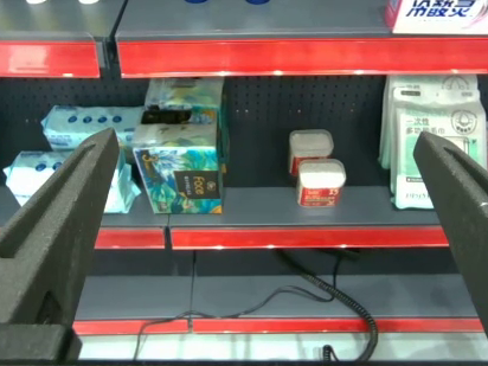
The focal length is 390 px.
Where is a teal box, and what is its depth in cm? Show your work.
Location: (173, 147)
Edges: (139, 168), (218, 168)
Span in the image = 218 − 139 = 79 px
True span ≈ 12.8 cm
Distance from the camera = focal length × true span / span in the image = 390 × 12.8 / 79 = 63.2 cm
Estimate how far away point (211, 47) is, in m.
0.43
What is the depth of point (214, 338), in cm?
100.5
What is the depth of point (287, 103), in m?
0.82
